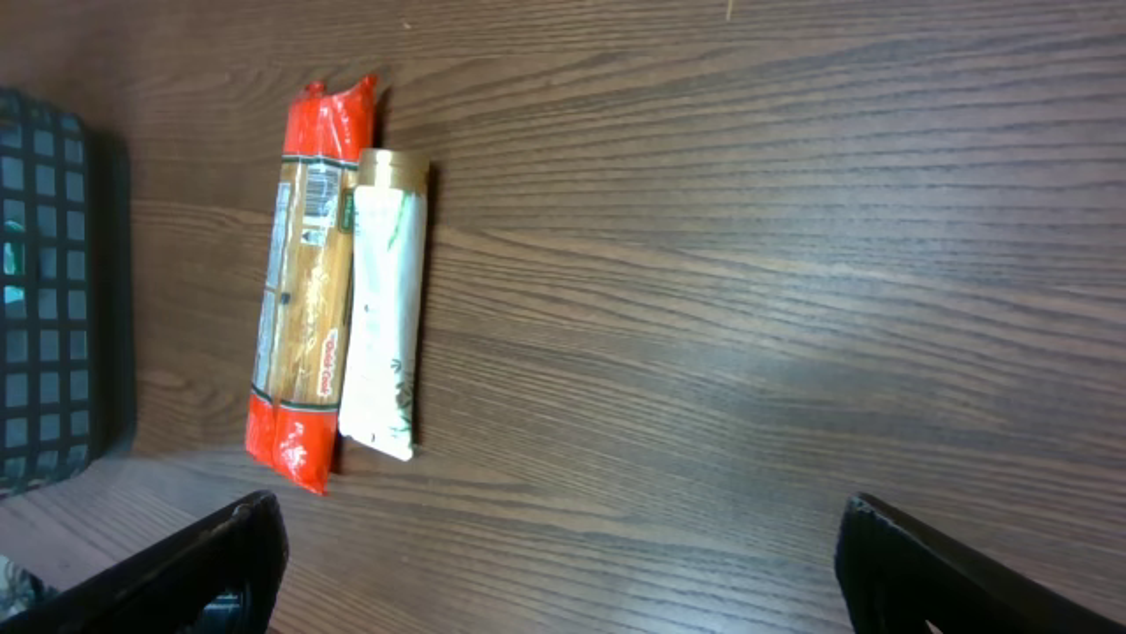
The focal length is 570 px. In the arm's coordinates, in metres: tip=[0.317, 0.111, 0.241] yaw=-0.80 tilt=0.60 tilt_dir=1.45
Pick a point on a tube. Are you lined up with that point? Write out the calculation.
Tube: at (389, 196)
Spot straight below the gripper: (733, 385)
Offset right in the image ≈ -0.215 m
Offset up in the image ≈ 0.119 m
Image right, in the arm's axes = (cos(yaw), sin(yaw)) = (cos(-0.80), sin(-0.80)) = (0.697, -0.717)
Image up, in the arm's axes = (-sin(yaw), cos(yaw)) = (0.717, 0.697)
Move = offset right × image right + offset up × image up = -0.215 × (0.697, -0.717) + 0.119 × (0.717, 0.697) = (-0.065, 0.237) m
Target = tip + move = (0.317, 0.111) + (-0.065, 0.237) = (0.252, 0.348) m
Distance to move = √((-0.065)² + 0.237²) = 0.246 m
Lined up (within 0.02 m)? 0.246 ≥ 0.02, so no
